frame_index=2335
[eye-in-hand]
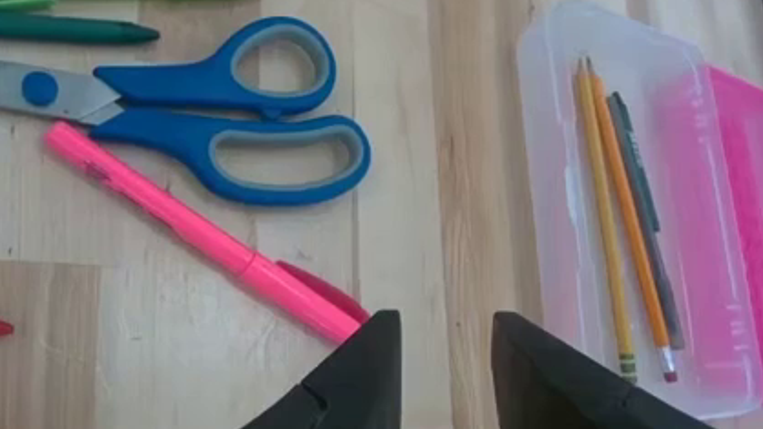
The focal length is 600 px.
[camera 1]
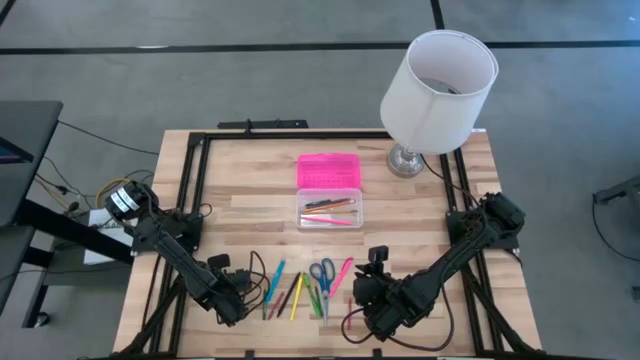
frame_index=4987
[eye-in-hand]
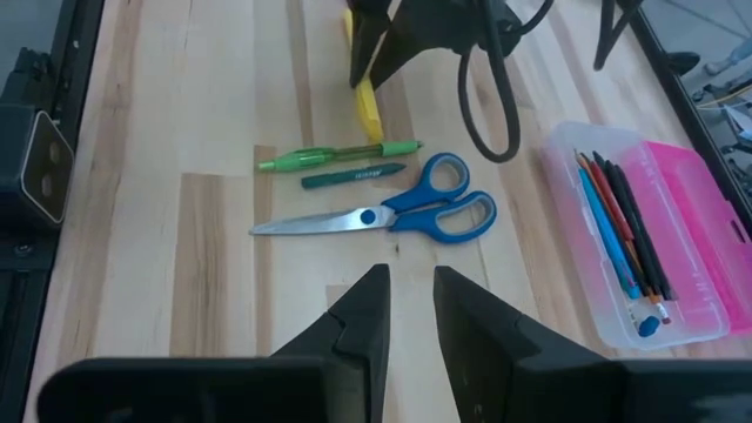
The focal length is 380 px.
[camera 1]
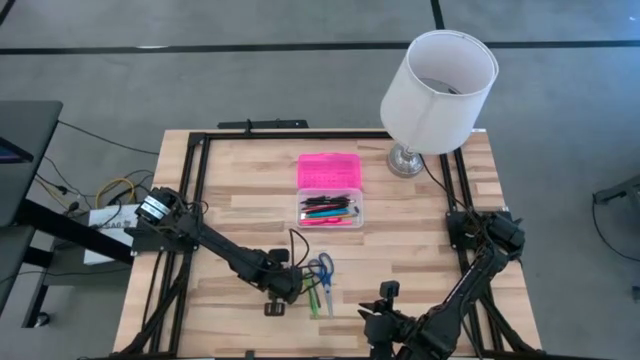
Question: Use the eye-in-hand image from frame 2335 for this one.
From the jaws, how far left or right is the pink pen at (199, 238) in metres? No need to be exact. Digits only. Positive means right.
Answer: -0.08

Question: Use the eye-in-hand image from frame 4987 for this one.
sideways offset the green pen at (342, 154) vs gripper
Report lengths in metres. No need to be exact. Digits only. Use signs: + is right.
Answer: -0.04

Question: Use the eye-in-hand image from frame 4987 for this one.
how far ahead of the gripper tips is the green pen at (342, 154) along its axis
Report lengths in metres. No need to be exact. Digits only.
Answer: 0.19

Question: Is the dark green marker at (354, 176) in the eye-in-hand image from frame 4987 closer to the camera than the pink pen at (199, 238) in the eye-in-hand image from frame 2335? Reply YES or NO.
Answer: NO

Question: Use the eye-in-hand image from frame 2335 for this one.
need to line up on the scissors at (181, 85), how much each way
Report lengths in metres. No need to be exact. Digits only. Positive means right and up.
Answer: -0.08, 0.03

